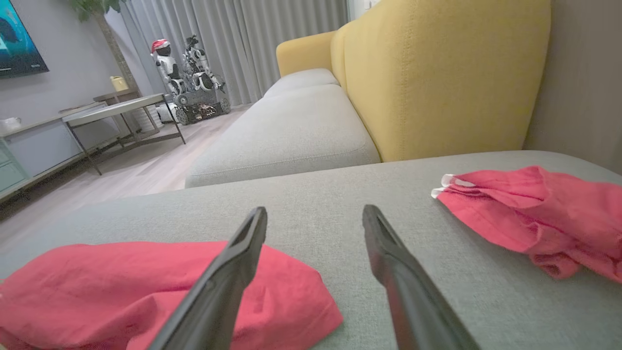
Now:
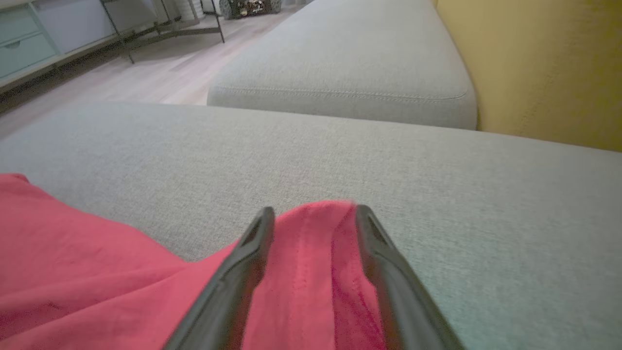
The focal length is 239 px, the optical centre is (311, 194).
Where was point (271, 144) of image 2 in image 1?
[240, 196]
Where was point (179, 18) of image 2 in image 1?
[139, 130]
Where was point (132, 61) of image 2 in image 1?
[99, 173]
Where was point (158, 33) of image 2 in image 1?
[122, 146]
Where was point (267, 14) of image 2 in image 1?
[219, 116]
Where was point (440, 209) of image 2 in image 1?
[335, 202]
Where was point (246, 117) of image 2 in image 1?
[221, 186]
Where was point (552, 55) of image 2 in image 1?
[398, 113]
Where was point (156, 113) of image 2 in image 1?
[155, 198]
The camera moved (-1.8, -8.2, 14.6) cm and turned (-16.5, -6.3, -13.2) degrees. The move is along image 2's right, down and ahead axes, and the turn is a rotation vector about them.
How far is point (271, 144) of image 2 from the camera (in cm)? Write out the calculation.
Same point in image 1: (240, 196)
Lens distortion: small
Corrected for the turn = (240, 196) rotated by (16.5, 6.3, 13.2) degrees = (275, 113)
Shift in y = 113 − 144 = -31 px
Pixels from centre = 113 − 194 = -81 px
Depth = (focal length × move down − pixels from centre × move ahead) ÷ shift = (239 × (-8.2) − (-81) × 14.6) ÷ (-31) = (-1959.8 − (-1182.6)) ÷ (-31) = -777.2 ÷ (-31) = 25.1 cm
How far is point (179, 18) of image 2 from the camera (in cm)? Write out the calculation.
Same point in image 1: (139, 130)
Lens distortion: small
Corrected for the turn = (139, 130) rotated by (16.5, 6.3, 13.2) degrees = (182, 16)
Shift in x = 182 − 179 = 3 px, too small to triangulate
Depth by eye ≈ 261.1 cm
